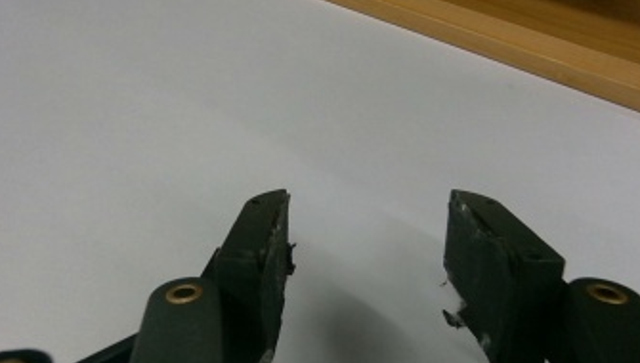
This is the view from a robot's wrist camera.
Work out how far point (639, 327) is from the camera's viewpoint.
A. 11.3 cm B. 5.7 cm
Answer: B.
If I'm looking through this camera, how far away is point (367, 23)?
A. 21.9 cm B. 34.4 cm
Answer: A.
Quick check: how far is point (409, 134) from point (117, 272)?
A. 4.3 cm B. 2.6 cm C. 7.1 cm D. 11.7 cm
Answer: D.
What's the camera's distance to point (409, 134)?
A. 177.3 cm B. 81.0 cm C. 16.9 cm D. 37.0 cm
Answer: C.
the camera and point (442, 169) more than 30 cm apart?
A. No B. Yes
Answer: A.
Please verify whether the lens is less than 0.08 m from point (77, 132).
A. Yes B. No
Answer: B.
